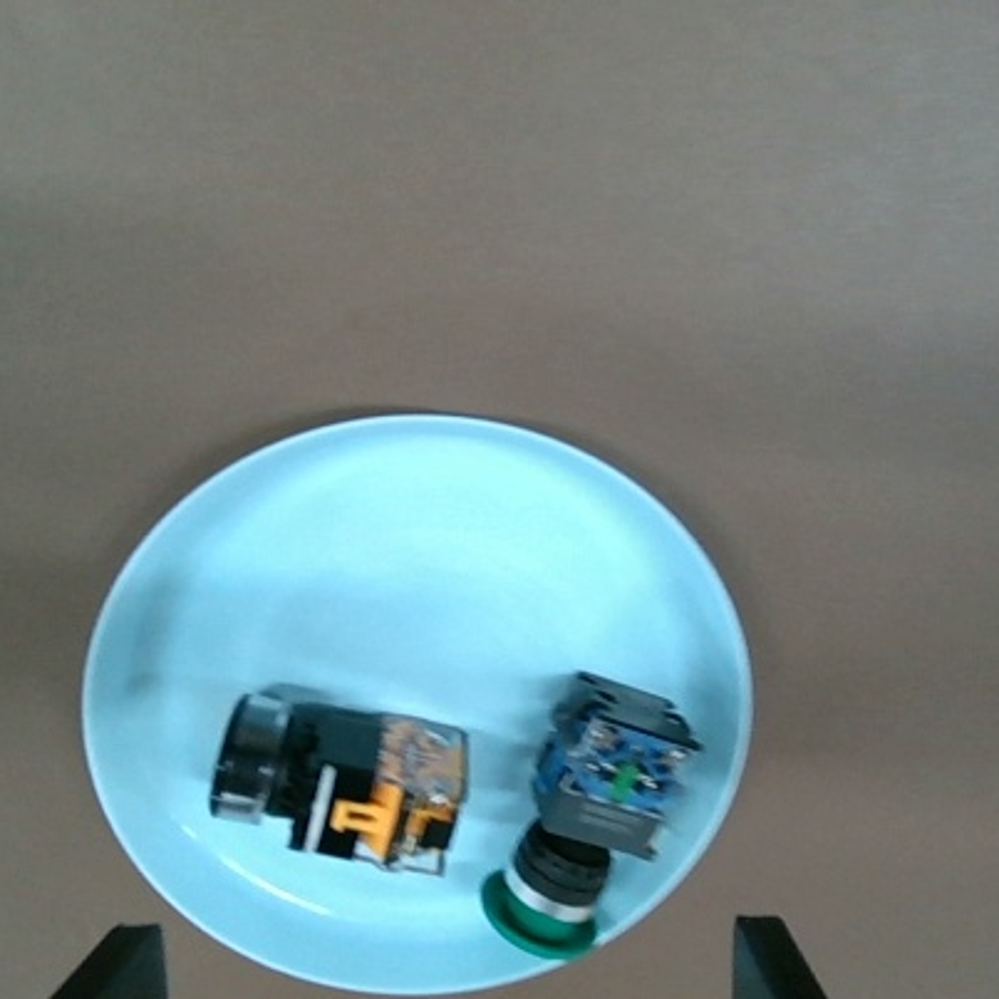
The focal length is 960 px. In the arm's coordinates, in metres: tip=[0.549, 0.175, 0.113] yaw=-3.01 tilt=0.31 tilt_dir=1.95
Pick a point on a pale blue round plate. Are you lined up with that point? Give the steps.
Pale blue round plate: pixel (427, 566)
Going straight down, the gripper lands at: (445, 632)
Offset right in the picture: about -0.003 m
Offset up in the picture: about 0.021 m
Picture right, in the arm's axes = (cos(yaw), sin(yaw)) = (cos(-3.01), sin(-3.01)) = (-0.991, -0.131)
Picture up, in the arm's axes = (-sin(yaw), cos(yaw)) = (0.131, -0.991)
Move = offset right * picture right + offset up * picture up = -0.003 * (-0.991, -0.131) + 0.021 * (0.131, -0.991) = (0.006, -0.020) m
Target = tip + move = (0.549, 0.175) + (0.006, -0.020) = (0.555, 0.155) m
Length of the move = sqrt(0.006^2 + (-0.020)^2) = 0.021 m
Lined up (within 0.02 m)? 0.021 >= 0.02, so no
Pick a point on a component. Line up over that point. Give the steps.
Component: pixel (368, 787)
Going straight down, the gripper lands at: (445, 632)
Offset right in the picture: about -0.022 m
Offset up in the picture: about -0.027 m
Picture right, in the arm's axes = (cos(yaw), sin(yaw)) = (cos(-3.01), sin(-3.01)) = (-0.991, -0.131)
Picture up, in the arm's axes = (-sin(yaw), cos(yaw)) = (0.131, -0.991)
Move = offset right * picture right + offset up * picture up = -0.022 * (-0.991, -0.131) + (-0.027) * (0.131, -0.991) = (0.018, 0.030) m
Target = tip + move = (0.549, 0.175) + (0.018, 0.030) = (0.567, 0.205) m
Length of the move = sqrt(0.018^2 + 0.030^2) = 0.035 m
Lined up before moving (within 0.02 m)? 0.035 >= 0.02, so no
